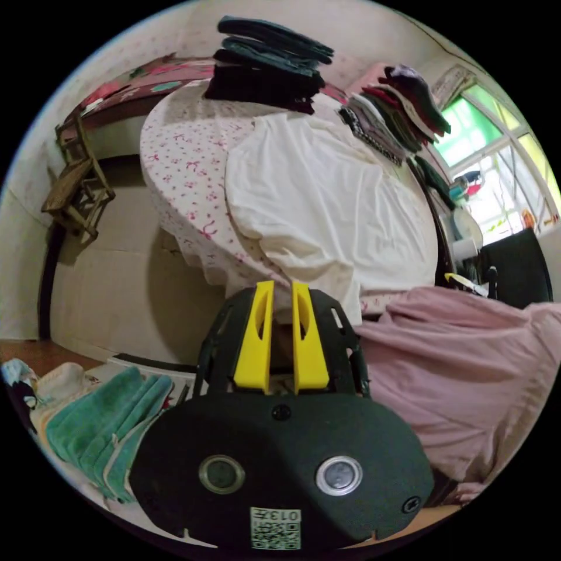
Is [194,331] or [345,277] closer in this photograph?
[345,277]

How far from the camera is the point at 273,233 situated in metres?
0.246

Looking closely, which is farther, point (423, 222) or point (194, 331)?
point (194, 331)

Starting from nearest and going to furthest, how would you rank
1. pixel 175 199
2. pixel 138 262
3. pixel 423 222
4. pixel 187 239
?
pixel 175 199 < pixel 187 239 < pixel 423 222 < pixel 138 262

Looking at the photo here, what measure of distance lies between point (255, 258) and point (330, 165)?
13.04 inches

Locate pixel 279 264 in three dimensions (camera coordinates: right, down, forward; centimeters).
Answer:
(-0.5, -3.1, 24.0)

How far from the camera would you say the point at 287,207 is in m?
0.268

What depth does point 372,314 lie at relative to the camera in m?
0.303

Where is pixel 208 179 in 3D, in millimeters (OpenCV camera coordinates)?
(-125, -179, 225)

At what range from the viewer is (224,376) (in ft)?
0.200

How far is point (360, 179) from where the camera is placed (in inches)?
15.00

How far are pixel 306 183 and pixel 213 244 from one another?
0.227 metres

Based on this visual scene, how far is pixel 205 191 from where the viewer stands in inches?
8.69

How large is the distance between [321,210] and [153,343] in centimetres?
103.3

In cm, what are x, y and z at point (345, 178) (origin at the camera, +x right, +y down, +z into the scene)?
(16.0, -27.5, 35.3)

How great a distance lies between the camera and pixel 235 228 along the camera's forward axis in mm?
228

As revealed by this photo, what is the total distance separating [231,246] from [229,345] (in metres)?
0.176

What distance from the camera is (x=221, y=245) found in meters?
0.217

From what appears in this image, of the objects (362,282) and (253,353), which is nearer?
(253,353)

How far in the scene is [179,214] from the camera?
0.203 meters

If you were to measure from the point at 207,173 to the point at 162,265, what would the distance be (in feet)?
2.706

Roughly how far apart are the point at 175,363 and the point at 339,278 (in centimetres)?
97.6

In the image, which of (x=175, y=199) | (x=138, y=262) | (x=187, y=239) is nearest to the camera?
(x=175, y=199)
